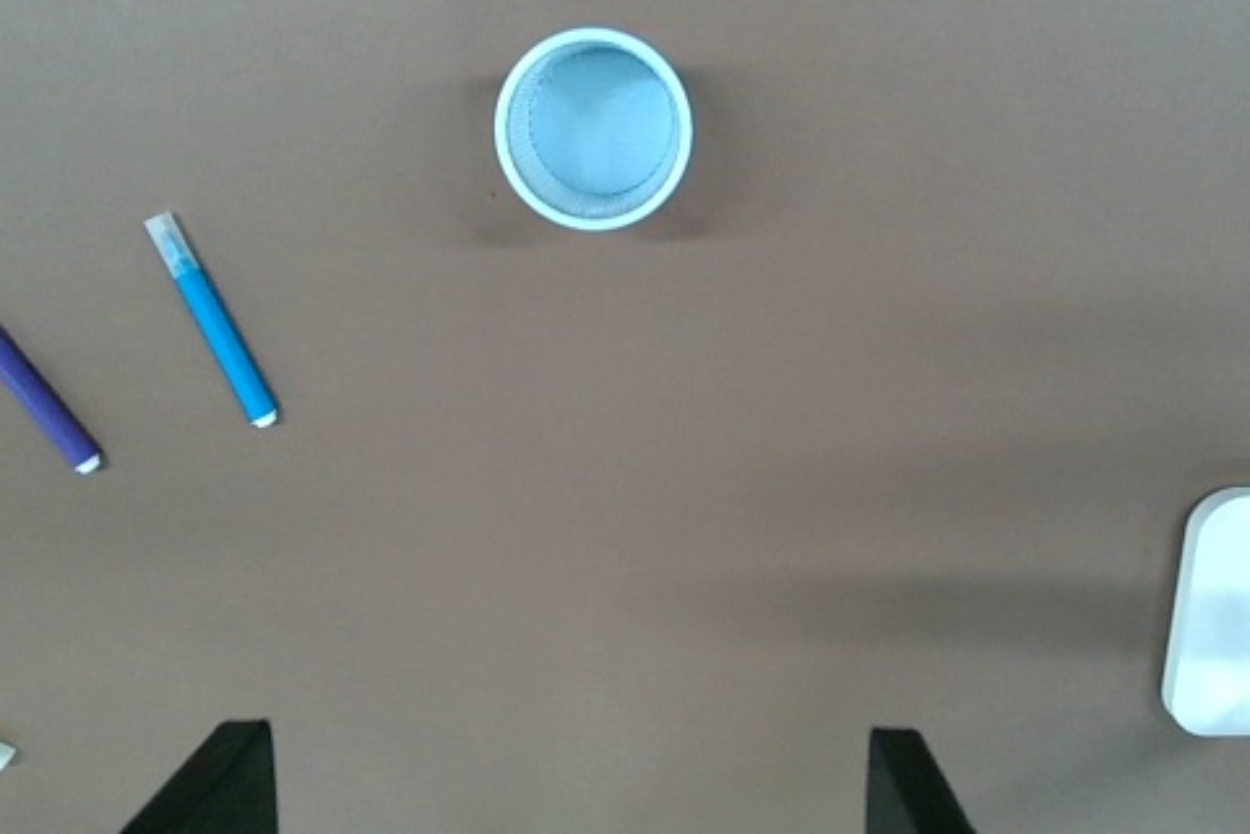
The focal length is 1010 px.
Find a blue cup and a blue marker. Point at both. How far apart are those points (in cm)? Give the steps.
Blue cup: pixel (509, 129), depth ≈ 47.1 cm
Blue marker: pixel (214, 319), depth ≈ 57.8 cm
Offset in the image plane ≈ 20.2 cm
Depth offset = 57.8 - 47.1 = 10.7 cm
Straight-line distance = √(offset in the image plane² + depth offset²) = √(20.2² + 10.7²) = 22.9 cm
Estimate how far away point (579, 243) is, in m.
0.572
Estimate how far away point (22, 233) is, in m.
0.571
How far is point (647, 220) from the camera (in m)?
0.567
